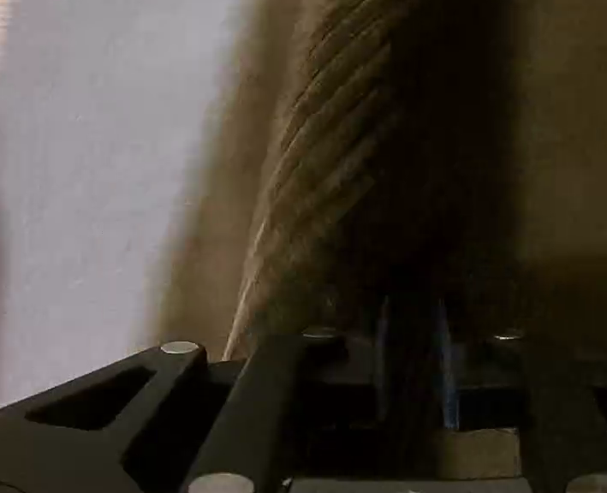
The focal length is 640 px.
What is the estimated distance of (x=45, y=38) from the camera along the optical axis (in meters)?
0.765

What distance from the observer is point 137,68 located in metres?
0.448

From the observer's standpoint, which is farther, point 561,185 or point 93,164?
point 93,164

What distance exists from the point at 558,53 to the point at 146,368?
120mm

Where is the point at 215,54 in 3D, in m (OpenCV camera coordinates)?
(-0.051, -0.104, 0.343)

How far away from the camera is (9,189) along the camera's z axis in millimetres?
843

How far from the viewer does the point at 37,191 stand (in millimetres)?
686

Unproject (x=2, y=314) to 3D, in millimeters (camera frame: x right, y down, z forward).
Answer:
(-422, 105, 827)

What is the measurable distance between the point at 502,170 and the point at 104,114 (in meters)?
0.423

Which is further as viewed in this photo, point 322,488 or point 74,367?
point 74,367

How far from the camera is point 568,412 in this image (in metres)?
0.072

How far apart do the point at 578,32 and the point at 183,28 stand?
29.8cm

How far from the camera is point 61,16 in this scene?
2.326 ft

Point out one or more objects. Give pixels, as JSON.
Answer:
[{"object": "pants", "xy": [384, 26]}]

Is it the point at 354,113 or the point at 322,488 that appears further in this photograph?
the point at 354,113

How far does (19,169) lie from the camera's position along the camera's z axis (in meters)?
0.800

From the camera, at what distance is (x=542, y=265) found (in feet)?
0.465

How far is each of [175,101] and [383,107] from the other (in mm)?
268
